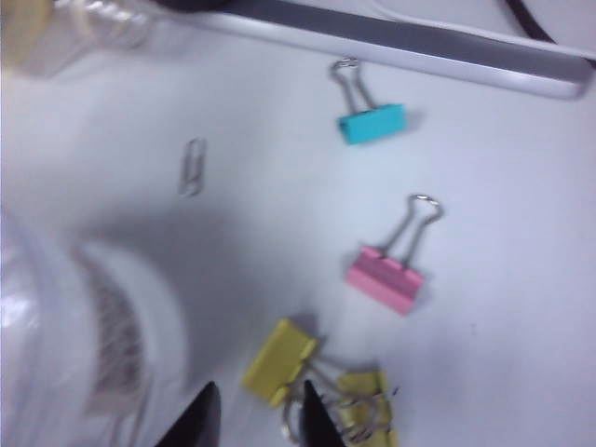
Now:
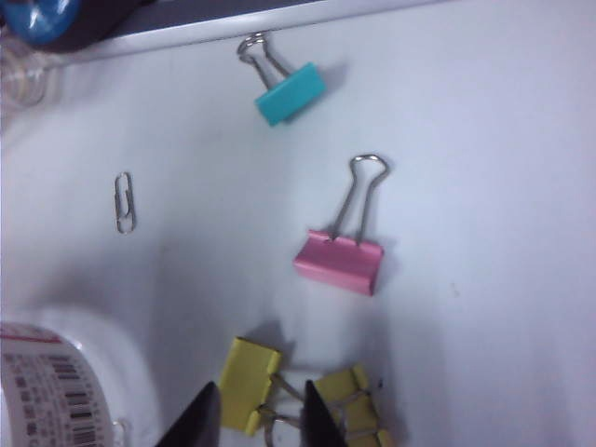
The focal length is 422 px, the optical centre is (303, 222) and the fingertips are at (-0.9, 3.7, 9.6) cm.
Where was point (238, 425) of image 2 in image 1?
[266, 395]
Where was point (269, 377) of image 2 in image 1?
[300, 361]
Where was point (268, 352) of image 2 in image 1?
[305, 339]
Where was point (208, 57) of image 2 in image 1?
[301, 62]
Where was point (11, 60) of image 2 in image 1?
out of view
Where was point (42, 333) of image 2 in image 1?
[87, 263]
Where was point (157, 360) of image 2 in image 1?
[196, 320]
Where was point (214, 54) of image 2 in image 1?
[308, 62]
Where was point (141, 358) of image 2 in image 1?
[180, 313]
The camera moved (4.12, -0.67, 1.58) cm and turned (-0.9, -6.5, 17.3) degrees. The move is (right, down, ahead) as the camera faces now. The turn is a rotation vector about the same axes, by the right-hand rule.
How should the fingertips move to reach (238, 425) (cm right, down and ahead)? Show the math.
Match in image 1: (266, 395)
Lens distortion: small
Without the rotation = (266, 395) rotated by (0.9, 6.5, -17.3) degrees = (365, 384)
Shift in x = 365 − 238 = 127 px
Pixels from centre = 365 − 303 = 62 px
Depth = (focal length × move right − pixels from centre × move ahead) / shift = (422 × 4.12 − 62 × 1.58) / 127 = (1738.64 − 97.96) / 127 = 1640.68 / 127 = 12.9 cm
Right of the camera = (x − centre x) × depth / focal length = (238 − 303) × 12.9 / 422 = -2.0 cm
Down from the camera = (y − centre y) × depth / focal length = (425 − 222) × 12.9 / 422 = 6.2 cm
From the fingertips = (right, down, depth) − fingertips = (-2.0, 6.2, 12.9) − (-0.9, 3.7, 9.6) = (-1.1, 2.5, 3.3) cm
Would the fingertips close on that exact spot? no
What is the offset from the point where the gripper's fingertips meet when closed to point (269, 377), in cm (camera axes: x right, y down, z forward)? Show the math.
Match in image 1: (300, 361)
Lens distortion: small
Without the rotation = (300, 361) rotated by (0.9, 6.5, -17.3) degrees = (388, 343)
Shift in x = 388 − 269 = 119 px
Pixels from centre = 388 − 303 = 85 px
Depth = (focal length × move right − pixels from centre × move ahead) / shift = (422 × 4.12 − 85 × 1.58) / 119 = (1738.64 − 134.3) / 119 = 1604.34 / 119 = 13.5 cm
Right of the camera = (x − centre x) × depth / focal length = (269 − 303) × 13.5 / 422 = -1.1 cm
Down from the camera = (y − centre y) × depth / focal length = (377 − 222) × 13.5 / 422 = 5.0 cm
From the fingertips = (right, down, depth) − fingertips = (-1.1, 5.0, 13.5) − (-0.9, 3.7, 9.6) = (-0.2, 1.3, 3.9) cm
Would the fingertips close on that exact spot? no
